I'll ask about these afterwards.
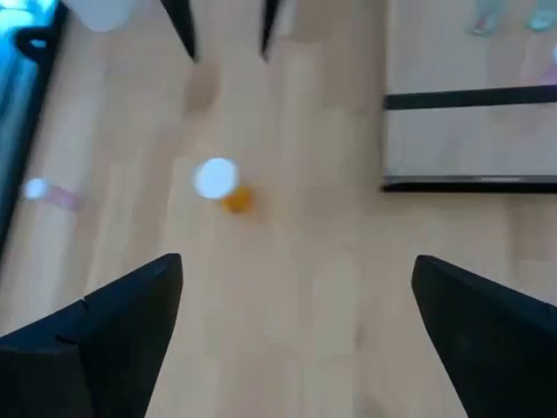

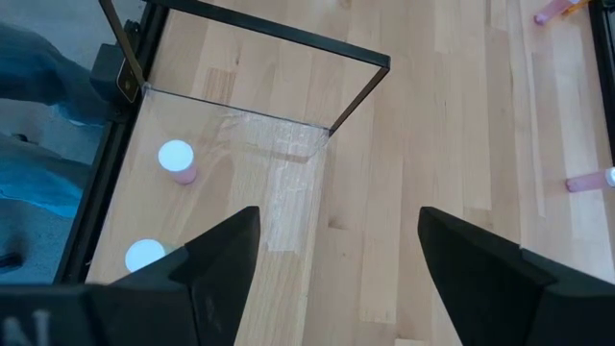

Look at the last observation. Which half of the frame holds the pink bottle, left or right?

right

